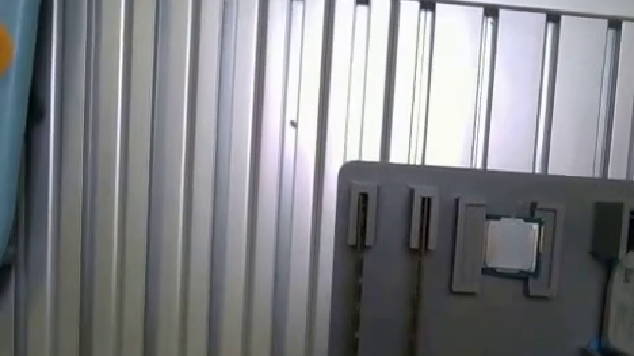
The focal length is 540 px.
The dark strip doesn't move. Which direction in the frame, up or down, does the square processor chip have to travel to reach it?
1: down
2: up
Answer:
1
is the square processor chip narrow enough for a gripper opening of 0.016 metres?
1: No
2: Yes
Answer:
1
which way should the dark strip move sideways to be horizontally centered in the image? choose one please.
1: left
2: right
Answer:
1
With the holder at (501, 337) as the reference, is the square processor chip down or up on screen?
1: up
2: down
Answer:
1
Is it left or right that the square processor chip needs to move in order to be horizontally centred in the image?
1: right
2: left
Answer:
2
